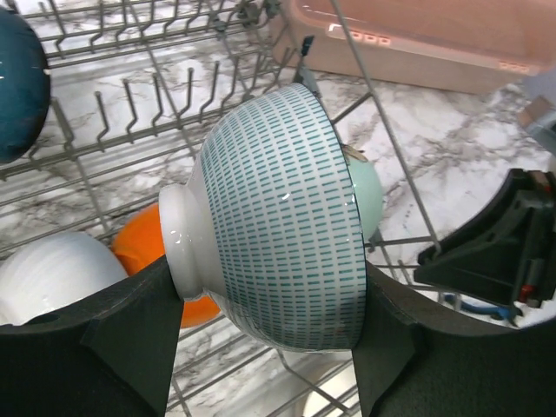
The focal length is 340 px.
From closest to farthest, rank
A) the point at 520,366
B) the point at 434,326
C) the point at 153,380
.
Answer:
the point at 520,366 < the point at 434,326 < the point at 153,380

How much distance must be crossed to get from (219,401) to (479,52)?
1.769ft

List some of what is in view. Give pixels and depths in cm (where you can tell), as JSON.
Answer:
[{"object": "pale teal bowl", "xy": [369, 195], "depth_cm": 32.5}, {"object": "orange bowl", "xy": [152, 252]}]

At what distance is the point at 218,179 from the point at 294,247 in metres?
0.034

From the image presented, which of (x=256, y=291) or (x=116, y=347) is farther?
(x=256, y=291)

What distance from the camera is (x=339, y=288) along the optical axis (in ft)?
0.331

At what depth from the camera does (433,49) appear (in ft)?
1.381

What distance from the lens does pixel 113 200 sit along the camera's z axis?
1.214ft

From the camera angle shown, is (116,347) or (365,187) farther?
(365,187)

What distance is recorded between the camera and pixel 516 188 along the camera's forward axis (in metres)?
0.274

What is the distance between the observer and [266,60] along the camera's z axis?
46.6 centimetres

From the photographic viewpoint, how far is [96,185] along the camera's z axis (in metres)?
0.367

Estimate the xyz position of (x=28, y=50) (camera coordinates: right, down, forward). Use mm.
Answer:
(-182, -116, 242)

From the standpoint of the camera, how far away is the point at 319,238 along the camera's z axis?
0.322 feet

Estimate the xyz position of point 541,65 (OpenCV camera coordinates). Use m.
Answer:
(0.376, -0.212, 0.486)

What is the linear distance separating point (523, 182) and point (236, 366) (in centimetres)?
33.6

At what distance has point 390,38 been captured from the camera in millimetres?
394

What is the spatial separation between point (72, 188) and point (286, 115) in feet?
1.094
